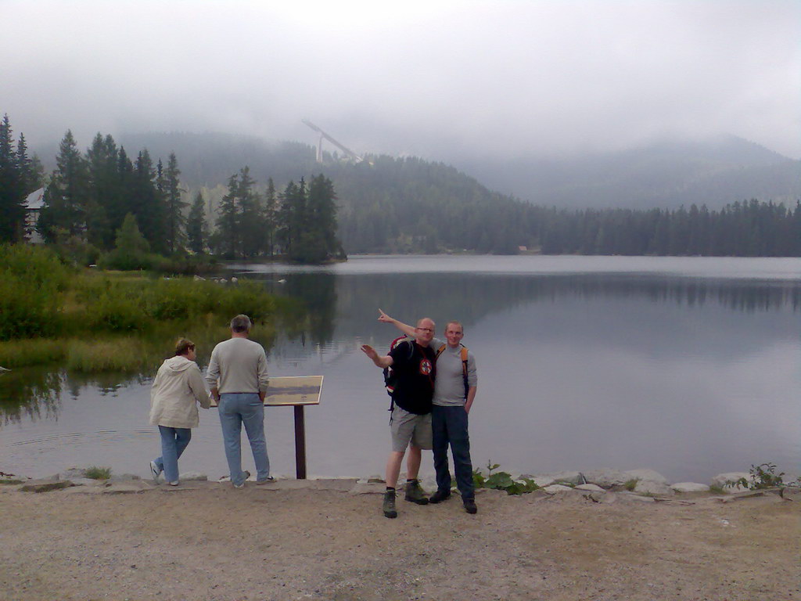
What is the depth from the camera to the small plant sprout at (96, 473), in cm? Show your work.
Opposite edges: (82, 472), (111, 474)
True span across the line of sight ≈ 40.3 cm
Span in the image = √((111 − 82)² + (474 − 472)²) = 29 px
Focal length ≈ 690 px
Depth = focal length × true span ÷ span in the image = 690 × 40.3 ÷ 29 = 958.9 cm
